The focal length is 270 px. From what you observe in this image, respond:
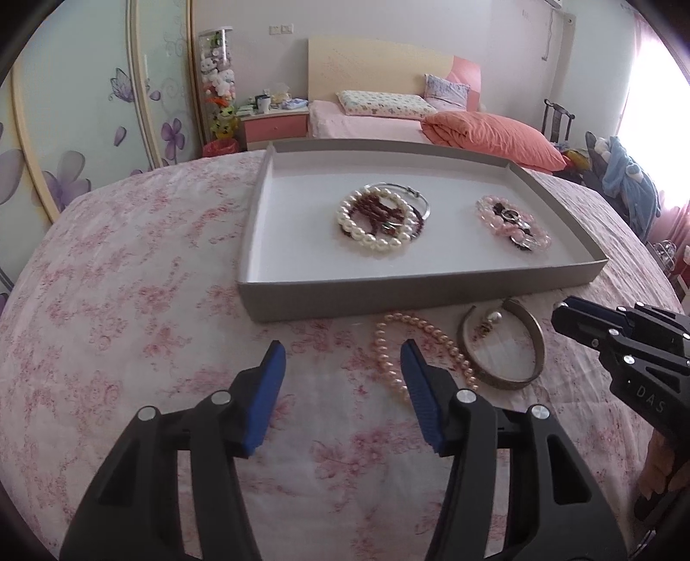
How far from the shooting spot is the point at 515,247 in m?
0.210

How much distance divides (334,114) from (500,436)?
69.46 inches

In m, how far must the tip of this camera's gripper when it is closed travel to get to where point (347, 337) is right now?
0.017

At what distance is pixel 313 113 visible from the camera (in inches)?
58.18

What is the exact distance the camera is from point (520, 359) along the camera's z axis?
0.138 metres

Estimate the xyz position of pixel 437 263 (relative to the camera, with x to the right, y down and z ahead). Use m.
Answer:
(0.069, -0.013, 0.188)

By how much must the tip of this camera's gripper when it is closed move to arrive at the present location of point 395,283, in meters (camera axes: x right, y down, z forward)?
(0.026, -0.034, 0.004)

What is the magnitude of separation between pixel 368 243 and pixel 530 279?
122 mm

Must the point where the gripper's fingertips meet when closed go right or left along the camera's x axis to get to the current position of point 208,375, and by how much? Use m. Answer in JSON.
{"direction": "left", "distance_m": 0.073}

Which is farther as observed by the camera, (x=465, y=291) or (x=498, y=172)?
(x=498, y=172)

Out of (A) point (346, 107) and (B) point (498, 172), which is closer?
(B) point (498, 172)

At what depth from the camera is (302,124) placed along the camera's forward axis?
1.564 m

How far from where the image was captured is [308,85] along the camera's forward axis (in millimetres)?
1565

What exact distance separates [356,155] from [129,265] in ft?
0.853

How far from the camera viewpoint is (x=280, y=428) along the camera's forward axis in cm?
11.1

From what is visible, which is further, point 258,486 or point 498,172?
point 498,172

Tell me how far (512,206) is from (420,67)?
2.111 meters

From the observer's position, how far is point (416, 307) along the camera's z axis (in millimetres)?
157

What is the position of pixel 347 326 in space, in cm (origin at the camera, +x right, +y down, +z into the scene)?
(0.2, 2.6, 15.2)

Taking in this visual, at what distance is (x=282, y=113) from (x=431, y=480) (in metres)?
1.899

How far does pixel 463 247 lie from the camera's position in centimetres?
20.4

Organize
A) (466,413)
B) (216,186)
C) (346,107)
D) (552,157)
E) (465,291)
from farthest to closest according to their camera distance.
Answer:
1. (346,107)
2. (552,157)
3. (216,186)
4. (465,291)
5. (466,413)

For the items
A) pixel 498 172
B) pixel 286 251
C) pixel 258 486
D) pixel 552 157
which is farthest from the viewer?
pixel 552 157

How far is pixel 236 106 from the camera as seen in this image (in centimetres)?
159.7

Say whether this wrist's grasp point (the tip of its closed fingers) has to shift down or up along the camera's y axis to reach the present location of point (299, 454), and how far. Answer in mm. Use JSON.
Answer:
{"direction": "down", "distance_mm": 45}

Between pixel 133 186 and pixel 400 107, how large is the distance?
166.7 centimetres

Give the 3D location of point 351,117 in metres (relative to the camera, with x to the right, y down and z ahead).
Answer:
(0.047, -1.004, 1.404)
